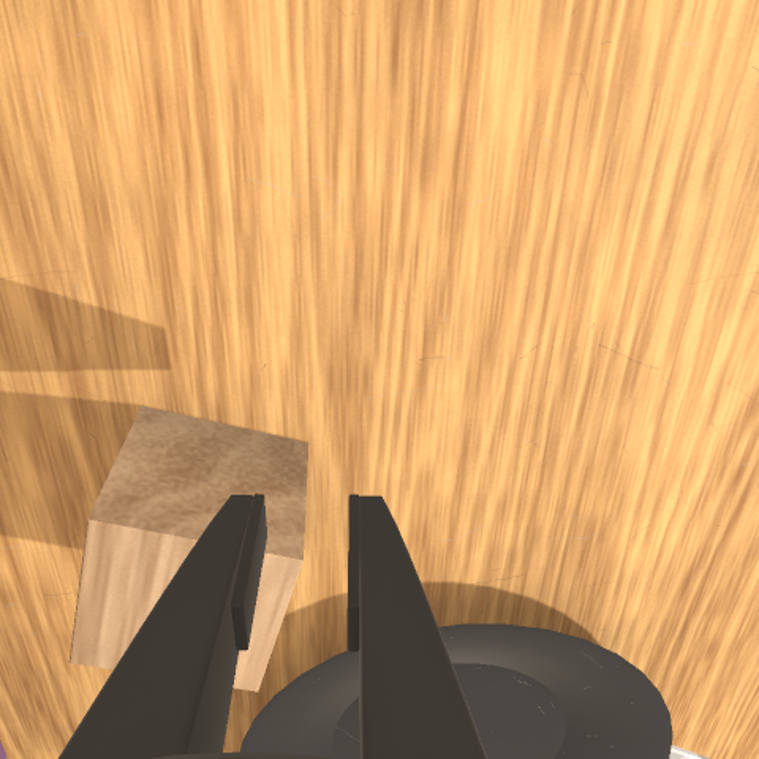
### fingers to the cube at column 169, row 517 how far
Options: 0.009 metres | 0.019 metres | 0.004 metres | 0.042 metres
0.042 metres

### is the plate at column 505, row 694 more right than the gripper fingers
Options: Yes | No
Yes

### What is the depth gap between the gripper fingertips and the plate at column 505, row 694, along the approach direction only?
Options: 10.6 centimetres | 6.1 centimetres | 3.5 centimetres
6.1 centimetres

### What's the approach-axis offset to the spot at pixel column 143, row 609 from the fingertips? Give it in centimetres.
0.9 centimetres

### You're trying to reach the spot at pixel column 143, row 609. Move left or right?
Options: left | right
left

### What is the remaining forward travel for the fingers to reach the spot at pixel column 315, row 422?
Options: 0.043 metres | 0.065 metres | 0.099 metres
0.065 metres

